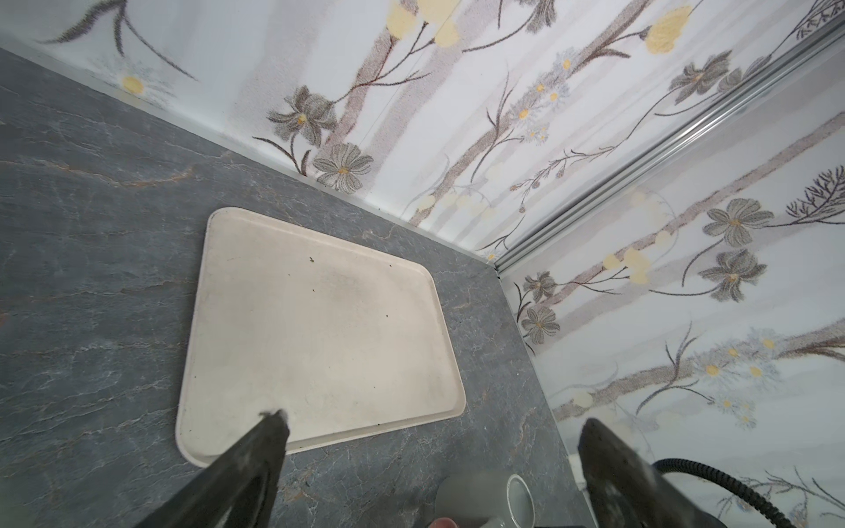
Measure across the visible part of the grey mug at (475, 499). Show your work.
True size ≈ 11.8 cm
Edge pixels: (435, 499), (532, 499)
Size in pixels = 532 − 435 = 97 px
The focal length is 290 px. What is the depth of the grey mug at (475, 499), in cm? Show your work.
Depth = focal length × true size ÷ size in pixels = 290 × 11.8 ÷ 97 = 35.3 cm
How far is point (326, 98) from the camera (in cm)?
46.2
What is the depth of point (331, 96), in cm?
46.2
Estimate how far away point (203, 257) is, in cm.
31.7
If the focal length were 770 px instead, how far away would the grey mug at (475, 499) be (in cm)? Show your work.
Depth = focal length × true size ÷ size in pixels = 770 × 11.8 ÷ 97 = 93.7 cm
